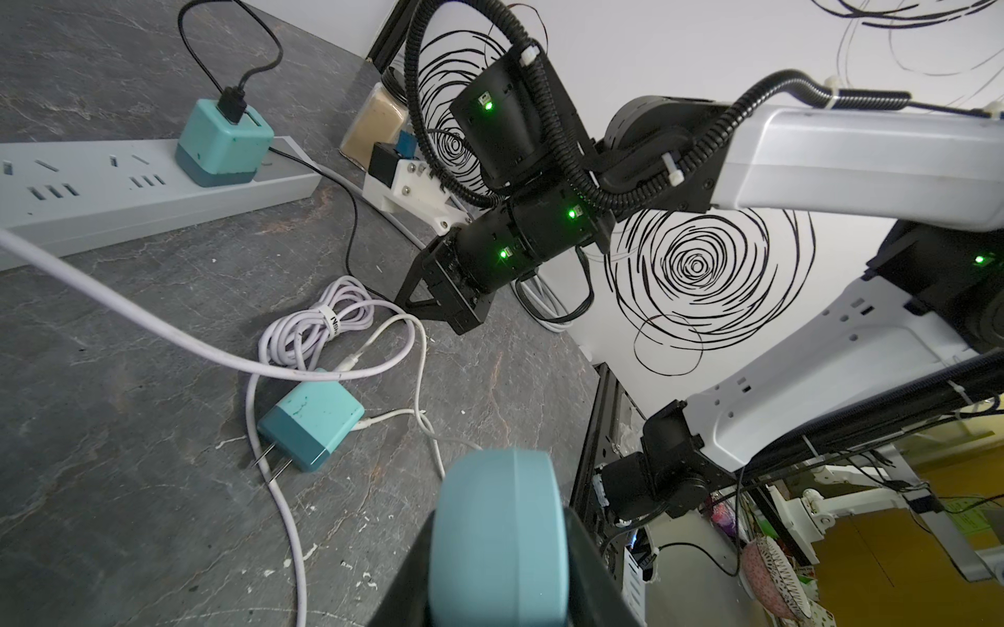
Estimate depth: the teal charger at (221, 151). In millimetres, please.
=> 218 millimetres.
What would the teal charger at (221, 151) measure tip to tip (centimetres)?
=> 6 centimetres.
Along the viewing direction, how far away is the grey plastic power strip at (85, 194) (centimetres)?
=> 18 centimetres.
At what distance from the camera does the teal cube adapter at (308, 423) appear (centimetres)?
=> 20 centimetres.
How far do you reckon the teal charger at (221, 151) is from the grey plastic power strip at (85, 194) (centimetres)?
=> 7 centimetres.
